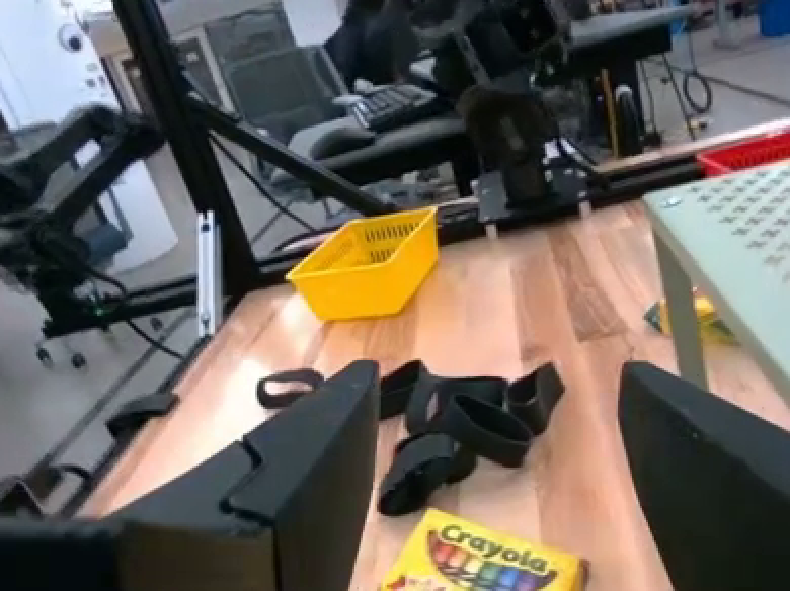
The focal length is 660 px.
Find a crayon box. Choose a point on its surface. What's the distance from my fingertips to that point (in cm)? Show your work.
Where the fingertips would meet: pixel (502, 387), depth ≈ 10.9 cm
Crayon box: pixel (475, 583), depth ≈ 26.6 cm
Ahead = object depth − fingertip depth = 26.6 − 10.9 = 15.7 cm
Right of the fingertips ≈ 0.4 cm
Down from the fingertips ≈ 10.7 cm
Straight-line distance = √(ahead² + right² + down²) = √(15.7² + 0.4² + 10.7²) = 19.0 cm
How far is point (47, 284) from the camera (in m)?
0.822
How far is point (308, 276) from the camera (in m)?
0.627
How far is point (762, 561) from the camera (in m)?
0.067
